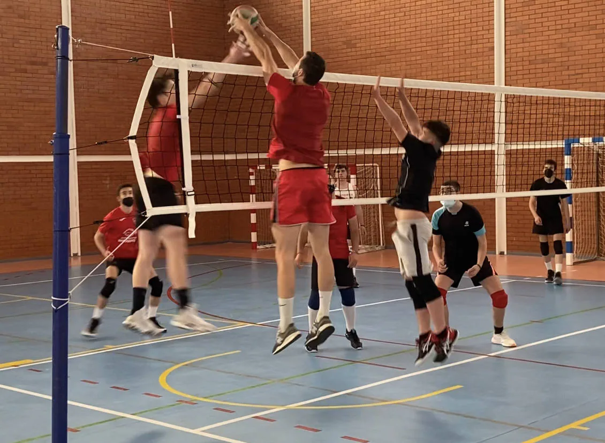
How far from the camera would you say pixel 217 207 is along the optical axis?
18.8ft

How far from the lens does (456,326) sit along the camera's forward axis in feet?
29.2

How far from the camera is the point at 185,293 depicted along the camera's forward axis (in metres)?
6.38

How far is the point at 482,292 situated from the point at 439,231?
3990mm

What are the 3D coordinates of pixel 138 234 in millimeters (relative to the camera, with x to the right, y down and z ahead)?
(-1401, 108, 7098)

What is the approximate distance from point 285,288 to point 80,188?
12.9m

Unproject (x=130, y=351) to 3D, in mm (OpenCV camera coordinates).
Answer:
(-1639, 1240, 7914)

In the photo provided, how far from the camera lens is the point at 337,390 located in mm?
6285

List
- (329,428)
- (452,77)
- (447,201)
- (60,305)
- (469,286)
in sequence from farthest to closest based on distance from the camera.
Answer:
(452,77) > (469,286) > (447,201) > (329,428) > (60,305)

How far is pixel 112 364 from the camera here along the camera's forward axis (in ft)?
24.1

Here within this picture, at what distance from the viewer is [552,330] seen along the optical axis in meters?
8.55

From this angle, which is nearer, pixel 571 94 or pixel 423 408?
pixel 423 408

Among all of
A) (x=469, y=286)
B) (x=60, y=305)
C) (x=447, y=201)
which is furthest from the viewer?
(x=469, y=286)

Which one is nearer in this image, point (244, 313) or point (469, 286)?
point (244, 313)

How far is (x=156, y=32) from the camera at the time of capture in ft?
62.0

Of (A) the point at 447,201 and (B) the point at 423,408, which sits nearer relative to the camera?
(B) the point at 423,408

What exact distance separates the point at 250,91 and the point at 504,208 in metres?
6.31

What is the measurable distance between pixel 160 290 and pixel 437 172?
8931mm

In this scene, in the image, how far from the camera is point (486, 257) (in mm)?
7660

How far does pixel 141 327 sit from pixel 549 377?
339 centimetres

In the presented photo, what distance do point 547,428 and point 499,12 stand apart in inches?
476

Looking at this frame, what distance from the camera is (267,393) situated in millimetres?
6246

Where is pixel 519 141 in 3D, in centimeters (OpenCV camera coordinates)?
(412, -152, 1577)
